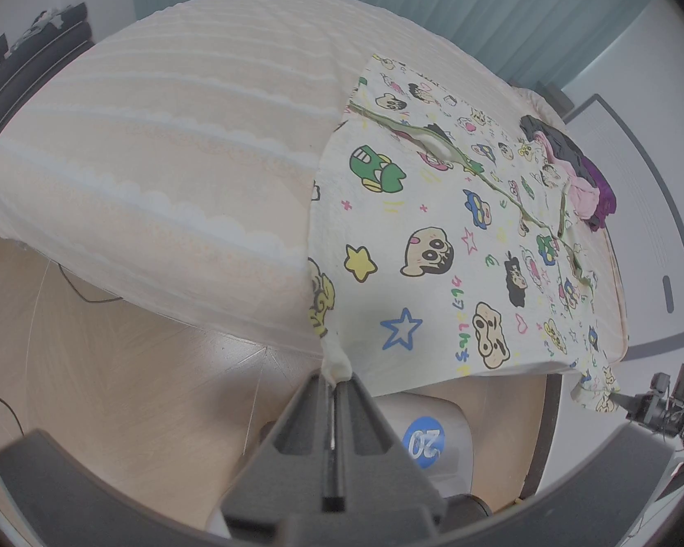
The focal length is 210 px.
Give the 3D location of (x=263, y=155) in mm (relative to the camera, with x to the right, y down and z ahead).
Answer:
(-61, -91, 143)

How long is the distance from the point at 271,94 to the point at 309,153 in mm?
99

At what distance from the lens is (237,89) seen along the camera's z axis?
0.157 metres

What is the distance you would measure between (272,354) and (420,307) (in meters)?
0.471

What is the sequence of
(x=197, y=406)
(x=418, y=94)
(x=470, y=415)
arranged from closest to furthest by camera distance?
(x=418, y=94)
(x=197, y=406)
(x=470, y=415)

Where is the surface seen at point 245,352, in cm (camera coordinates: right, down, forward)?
(-23.6, 19.8, 47.9)

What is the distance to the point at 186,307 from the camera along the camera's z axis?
16.4 centimetres

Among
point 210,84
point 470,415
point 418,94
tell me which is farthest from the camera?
point 470,415

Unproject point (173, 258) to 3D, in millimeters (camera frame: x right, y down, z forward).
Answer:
(-117, -9, 122)

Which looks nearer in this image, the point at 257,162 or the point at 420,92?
the point at 257,162

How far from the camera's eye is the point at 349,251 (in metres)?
0.123

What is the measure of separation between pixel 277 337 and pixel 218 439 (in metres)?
0.453

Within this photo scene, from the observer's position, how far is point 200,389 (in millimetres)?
415

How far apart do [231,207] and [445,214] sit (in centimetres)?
16.2

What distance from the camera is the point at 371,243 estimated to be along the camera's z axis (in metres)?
0.128

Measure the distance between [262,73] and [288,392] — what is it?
0.612 meters

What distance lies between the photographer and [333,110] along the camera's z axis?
184 mm

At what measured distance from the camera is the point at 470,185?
0.619 ft

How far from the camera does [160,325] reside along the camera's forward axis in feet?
1.383

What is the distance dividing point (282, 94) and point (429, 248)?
21.1 centimetres

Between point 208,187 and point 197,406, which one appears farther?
point 197,406

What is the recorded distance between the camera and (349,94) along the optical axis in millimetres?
201

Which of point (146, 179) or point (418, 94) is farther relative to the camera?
point (418, 94)
